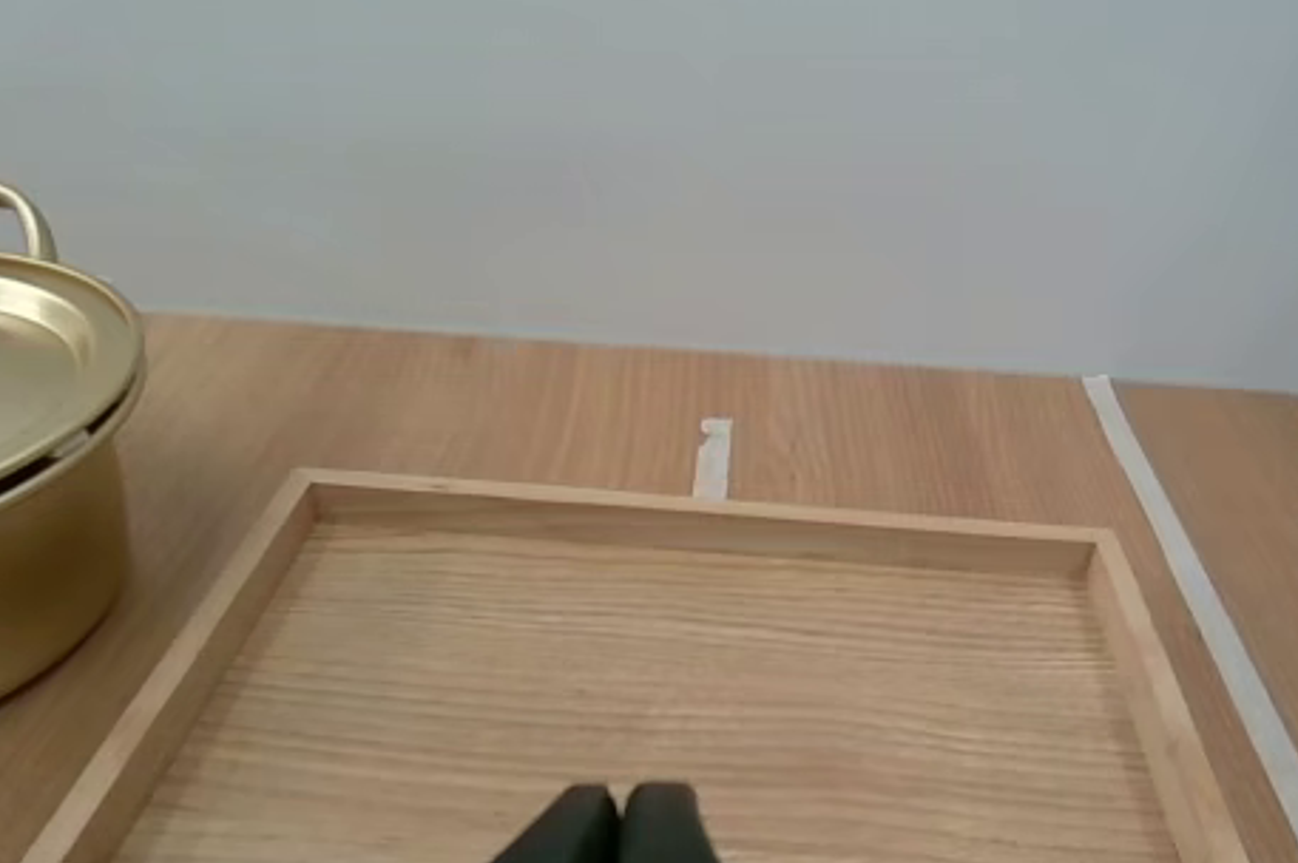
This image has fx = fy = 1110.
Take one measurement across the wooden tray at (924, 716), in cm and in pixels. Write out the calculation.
Physical size ≈ 25.7 cm
Edges: (125, 713), (1218, 796)
Size in pixels = √((1218 - 125)² + (796 - 713)²) = 1096 px
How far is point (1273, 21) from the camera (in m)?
0.393
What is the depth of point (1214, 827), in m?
0.251
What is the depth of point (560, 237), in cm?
44.9
